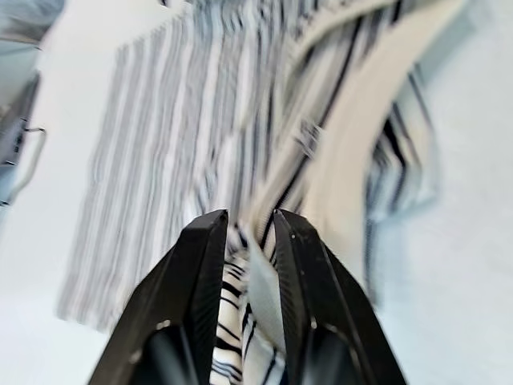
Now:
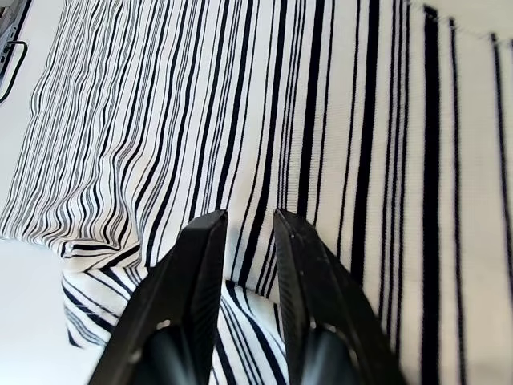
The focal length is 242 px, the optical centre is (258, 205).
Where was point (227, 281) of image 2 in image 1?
hidden
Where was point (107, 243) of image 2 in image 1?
hidden
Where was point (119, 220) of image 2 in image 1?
hidden
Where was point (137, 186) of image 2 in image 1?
hidden
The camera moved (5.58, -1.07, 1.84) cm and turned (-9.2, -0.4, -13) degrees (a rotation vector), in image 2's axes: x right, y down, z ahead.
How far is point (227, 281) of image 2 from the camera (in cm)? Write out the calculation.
In image 1: hidden, so can't triangulate
Depth ≈ 11.4 cm
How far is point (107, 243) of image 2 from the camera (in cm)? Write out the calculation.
In image 1: hidden, so can't triangulate
Depth ≈ 16.3 cm
